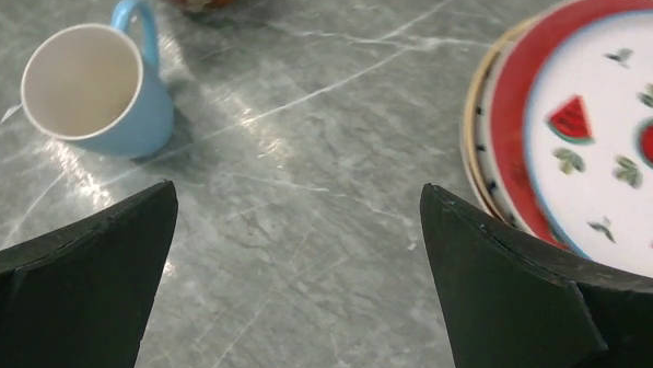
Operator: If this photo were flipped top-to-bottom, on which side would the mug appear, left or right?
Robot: left
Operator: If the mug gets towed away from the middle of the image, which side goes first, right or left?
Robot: left
